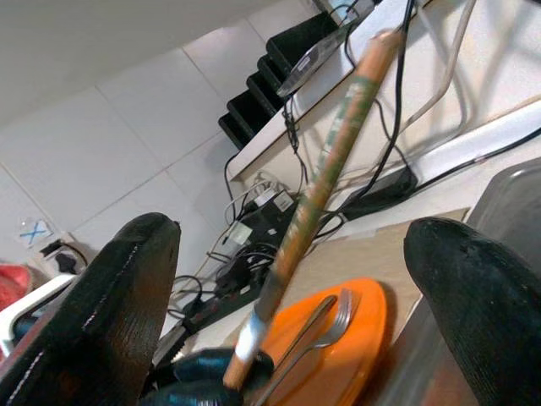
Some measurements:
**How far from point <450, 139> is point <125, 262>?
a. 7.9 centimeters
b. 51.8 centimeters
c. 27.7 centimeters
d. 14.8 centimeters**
b

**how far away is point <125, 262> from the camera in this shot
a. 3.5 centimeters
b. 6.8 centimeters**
b

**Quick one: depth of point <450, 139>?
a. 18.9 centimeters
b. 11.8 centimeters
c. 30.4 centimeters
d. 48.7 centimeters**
d

